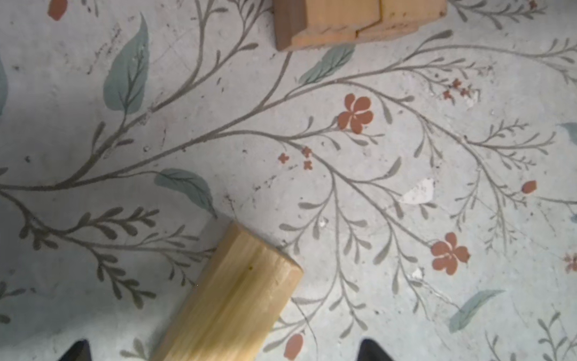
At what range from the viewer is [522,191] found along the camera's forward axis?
0.615ft

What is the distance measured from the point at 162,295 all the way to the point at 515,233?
16.1 cm

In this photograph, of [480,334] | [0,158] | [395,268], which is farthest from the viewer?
[480,334]

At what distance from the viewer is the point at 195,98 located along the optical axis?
128 mm

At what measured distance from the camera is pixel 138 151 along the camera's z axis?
0.404ft

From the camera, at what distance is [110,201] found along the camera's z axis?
0.400 ft

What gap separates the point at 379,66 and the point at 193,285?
11.0 cm

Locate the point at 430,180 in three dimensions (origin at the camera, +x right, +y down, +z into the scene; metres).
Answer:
(0.059, -0.001, 0.169)

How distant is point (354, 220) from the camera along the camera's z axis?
0.159m

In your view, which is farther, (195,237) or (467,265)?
(467,265)

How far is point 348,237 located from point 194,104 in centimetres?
8.2

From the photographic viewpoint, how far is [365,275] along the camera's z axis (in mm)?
164

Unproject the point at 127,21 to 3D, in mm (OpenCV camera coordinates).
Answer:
(-56, -52, 116)

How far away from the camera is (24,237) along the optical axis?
113 millimetres

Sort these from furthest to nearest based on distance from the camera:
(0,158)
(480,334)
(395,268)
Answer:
(480,334) > (395,268) > (0,158)

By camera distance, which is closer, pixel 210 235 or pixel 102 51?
pixel 102 51

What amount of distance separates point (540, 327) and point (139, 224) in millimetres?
195

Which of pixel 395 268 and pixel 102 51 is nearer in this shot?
pixel 102 51

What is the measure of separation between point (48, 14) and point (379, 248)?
153 millimetres

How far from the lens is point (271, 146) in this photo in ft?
0.463

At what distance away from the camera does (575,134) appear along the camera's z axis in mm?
194

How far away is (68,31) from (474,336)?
210 millimetres

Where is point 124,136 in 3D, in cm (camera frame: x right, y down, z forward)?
(-5.9, -1.5, 12.1)
